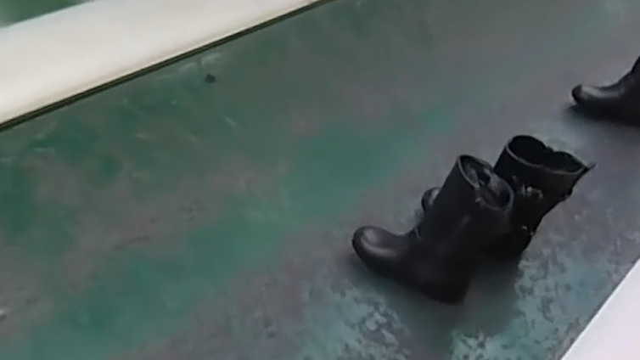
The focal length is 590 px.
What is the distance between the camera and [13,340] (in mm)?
696

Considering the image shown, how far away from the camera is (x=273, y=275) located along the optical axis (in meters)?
0.809

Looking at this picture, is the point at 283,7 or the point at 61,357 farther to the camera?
the point at 283,7

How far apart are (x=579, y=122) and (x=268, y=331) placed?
0.748 metres

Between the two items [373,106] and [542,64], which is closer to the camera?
[373,106]

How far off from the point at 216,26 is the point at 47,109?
373 millimetres

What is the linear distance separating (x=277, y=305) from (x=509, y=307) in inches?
12.40

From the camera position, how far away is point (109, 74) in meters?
1.108

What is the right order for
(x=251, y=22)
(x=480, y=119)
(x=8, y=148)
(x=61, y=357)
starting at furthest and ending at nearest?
(x=251, y=22)
(x=480, y=119)
(x=8, y=148)
(x=61, y=357)

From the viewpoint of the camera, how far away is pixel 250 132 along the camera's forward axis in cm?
103.9

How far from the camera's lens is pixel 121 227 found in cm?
83.2

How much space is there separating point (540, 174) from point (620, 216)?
30.0 centimetres

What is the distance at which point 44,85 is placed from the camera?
1057 millimetres

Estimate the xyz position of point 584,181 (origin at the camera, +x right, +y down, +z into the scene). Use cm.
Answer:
(44.7, 0.2, 100.1)

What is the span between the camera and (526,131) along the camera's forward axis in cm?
110.2

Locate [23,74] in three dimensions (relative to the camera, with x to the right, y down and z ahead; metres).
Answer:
(-0.528, -0.188, 1.054)

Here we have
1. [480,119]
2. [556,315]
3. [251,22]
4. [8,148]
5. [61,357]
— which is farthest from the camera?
[251,22]

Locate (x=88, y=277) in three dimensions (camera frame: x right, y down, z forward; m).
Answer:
(-0.300, 0.126, 0.767)

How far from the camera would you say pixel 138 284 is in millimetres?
770

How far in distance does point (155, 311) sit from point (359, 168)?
42.4cm

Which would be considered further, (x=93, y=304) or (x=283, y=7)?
(x=283, y=7)

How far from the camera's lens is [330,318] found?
76.3 centimetres

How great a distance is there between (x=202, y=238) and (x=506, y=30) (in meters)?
0.980
